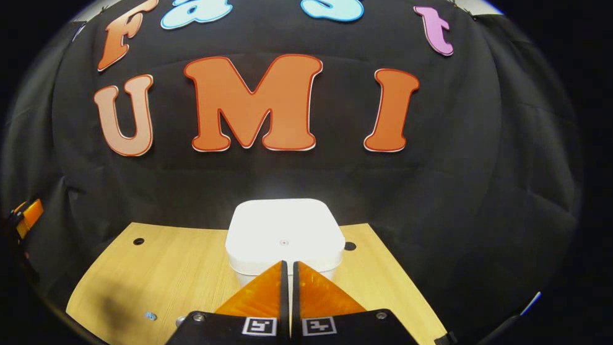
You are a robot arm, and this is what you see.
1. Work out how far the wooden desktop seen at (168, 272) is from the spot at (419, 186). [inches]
37.7 inches
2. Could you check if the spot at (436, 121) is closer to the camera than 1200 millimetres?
yes
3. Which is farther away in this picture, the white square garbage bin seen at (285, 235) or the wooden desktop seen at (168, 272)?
the wooden desktop
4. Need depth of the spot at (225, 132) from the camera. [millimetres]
491 millimetres
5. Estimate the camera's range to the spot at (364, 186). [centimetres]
66.0 centimetres
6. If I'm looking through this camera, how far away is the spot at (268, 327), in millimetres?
59 millimetres
